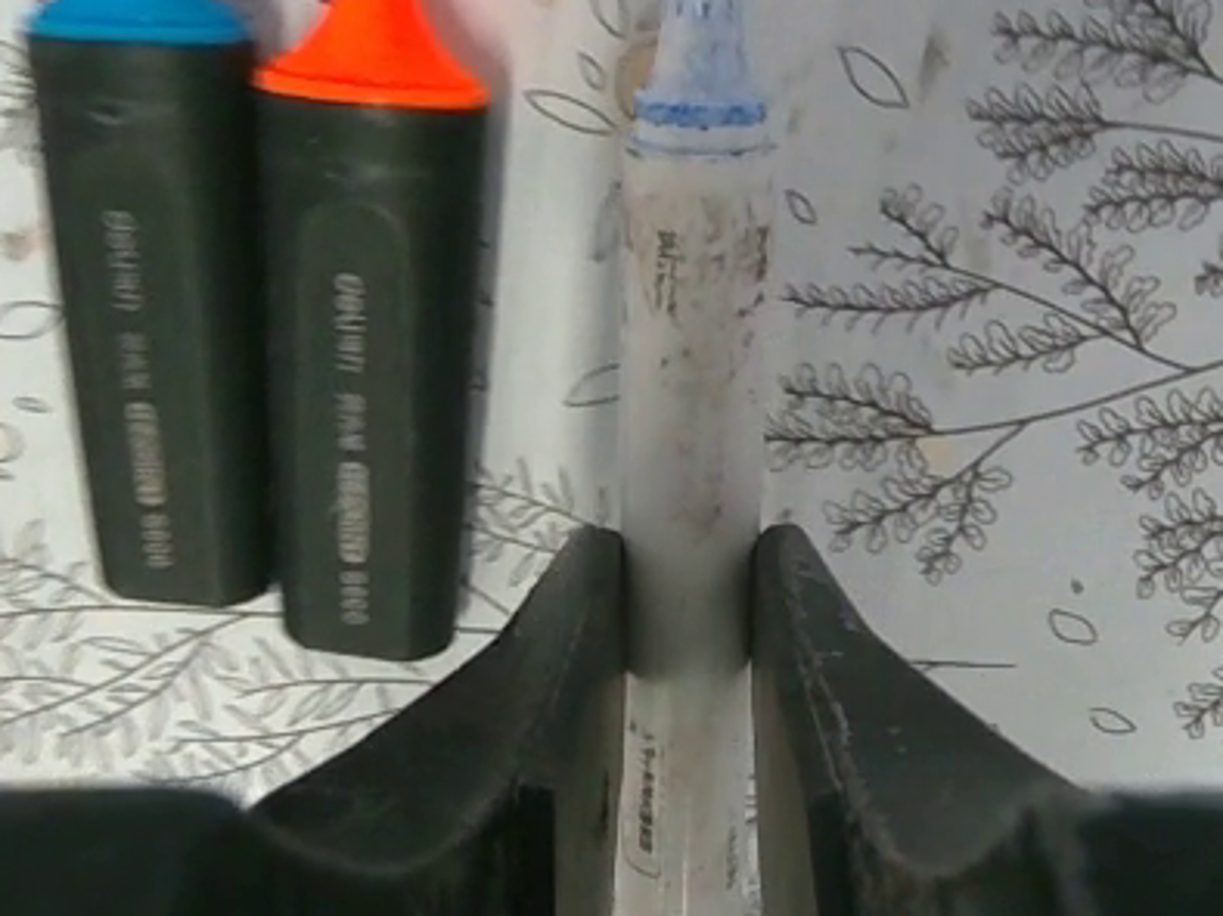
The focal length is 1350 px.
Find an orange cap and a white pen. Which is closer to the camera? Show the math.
Orange cap: at (377, 63), depth ≈ 15.0 cm
White pen: at (696, 175), depth ≈ 12.6 cm
Comparison: 12.6 < 15.0
Closer to the camera: white pen
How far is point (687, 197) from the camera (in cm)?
12.7
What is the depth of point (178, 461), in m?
0.169
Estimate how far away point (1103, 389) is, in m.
0.168
